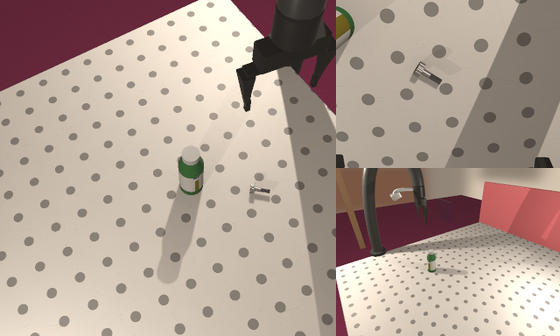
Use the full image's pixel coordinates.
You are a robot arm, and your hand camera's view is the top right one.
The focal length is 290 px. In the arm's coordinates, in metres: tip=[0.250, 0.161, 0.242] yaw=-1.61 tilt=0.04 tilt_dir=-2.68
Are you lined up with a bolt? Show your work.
Bolt: at (425, 73)
Spot straight below the gripper: (448, 37)
Error right in the image ≈ -0.028 m
Error up in the image ≈ -0.042 m
Image right, in the arm's axes = (cos(yaw), sin(yaw)) = (cos(-1.61), sin(-1.61)) = (-0.039, -0.999)
Image up, in the arm's axes = (-sin(yaw), cos(yaw)) = (0.999, -0.039)
Move = error right × image right + error up × image up = -0.028 × (-0.039, -0.999) + (-0.042) × (0.999, -0.039) = (-0.041, 0.030) m
Goal = tip + move = (0.250, 0.161) + (-0.041, 0.030) = (0.209, 0.191) m
Length of the move = √((-0.041)² + 0.030²) = 0.051 m
Lined up (within 0.02 m)? 0.051 ≥ 0.02, so no
